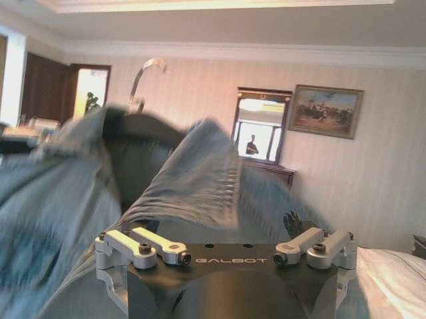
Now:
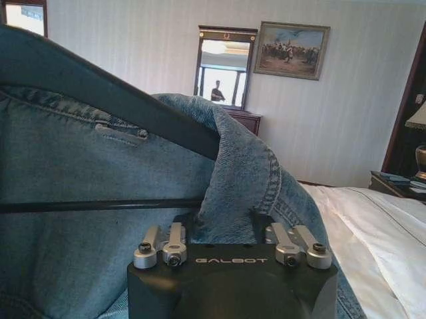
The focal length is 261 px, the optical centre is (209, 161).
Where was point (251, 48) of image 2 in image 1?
[286, 107]
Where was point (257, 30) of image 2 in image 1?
[292, 92]
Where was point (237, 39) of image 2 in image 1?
[273, 99]
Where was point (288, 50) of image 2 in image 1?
[322, 110]
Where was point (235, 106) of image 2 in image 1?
[269, 160]
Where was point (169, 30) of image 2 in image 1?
[211, 90]
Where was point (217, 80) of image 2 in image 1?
[253, 135]
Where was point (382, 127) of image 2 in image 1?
out of view
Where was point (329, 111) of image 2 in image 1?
[365, 170]
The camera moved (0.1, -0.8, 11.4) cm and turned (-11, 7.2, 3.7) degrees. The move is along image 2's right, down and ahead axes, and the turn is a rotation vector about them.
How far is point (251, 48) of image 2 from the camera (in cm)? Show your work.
Match in image 1: (286, 107)
Lens distortion: small
Corrected for the turn = (286, 107) rotated by (11, -7.2, -3.7) degrees = (250, 50)
Disparity in y = 50 - 48 = 2 px, too small to triangulate
Depth ≈ 326.3 cm
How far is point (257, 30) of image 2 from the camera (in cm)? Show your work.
Match in image 1: (292, 92)
Lens distortion: small
Corrected for the turn = (292, 92) rotated by (11, -7.2, -3.7) degrees = (255, 33)
Disparity in y = 33 - 30 = 3 px, too small to triangulate
Depth ≈ 321.7 cm
